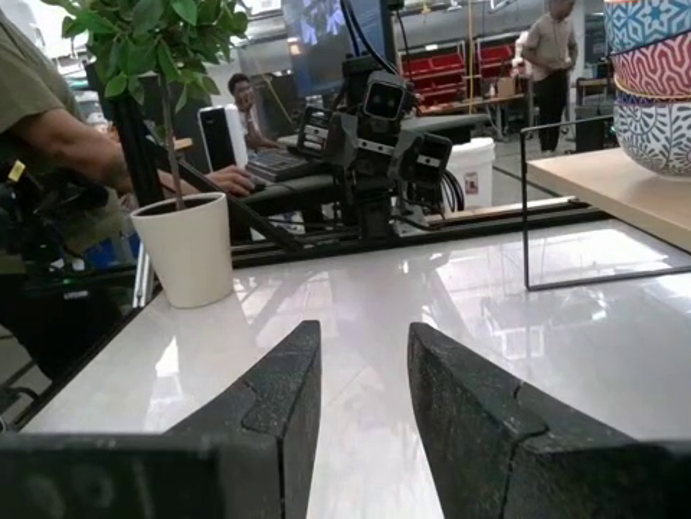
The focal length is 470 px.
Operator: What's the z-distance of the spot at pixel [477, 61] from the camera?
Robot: 424.7 centimeters from the camera.
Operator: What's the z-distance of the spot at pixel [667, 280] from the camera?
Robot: 49.2 centimeters from the camera.
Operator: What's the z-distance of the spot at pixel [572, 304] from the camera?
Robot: 46.6 centimeters from the camera.
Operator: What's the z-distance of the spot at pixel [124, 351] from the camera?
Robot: 52.4 centimeters from the camera.
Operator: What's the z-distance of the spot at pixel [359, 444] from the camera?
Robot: 32.5 centimeters from the camera.
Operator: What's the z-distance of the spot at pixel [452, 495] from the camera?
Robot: 7.8 centimeters from the camera.
